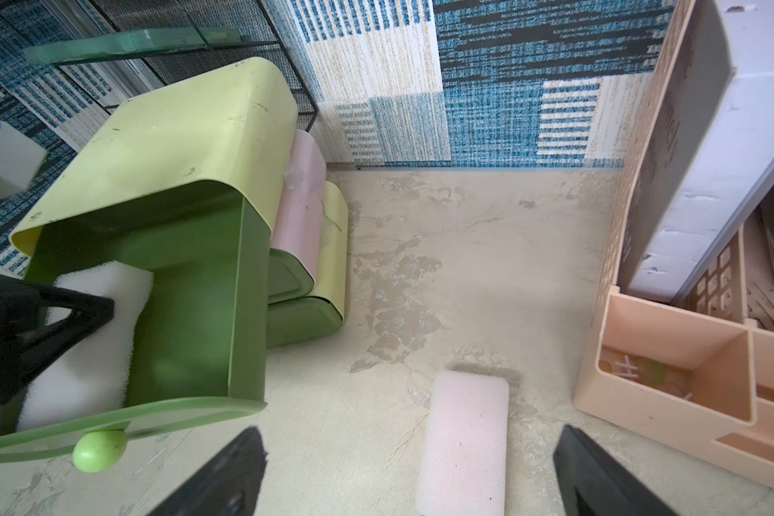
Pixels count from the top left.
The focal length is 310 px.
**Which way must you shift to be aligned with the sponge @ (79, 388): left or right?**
left

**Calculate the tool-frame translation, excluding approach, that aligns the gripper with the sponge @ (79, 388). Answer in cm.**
22.4 to the left, then 6.9 down

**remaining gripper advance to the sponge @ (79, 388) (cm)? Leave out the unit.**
9.1

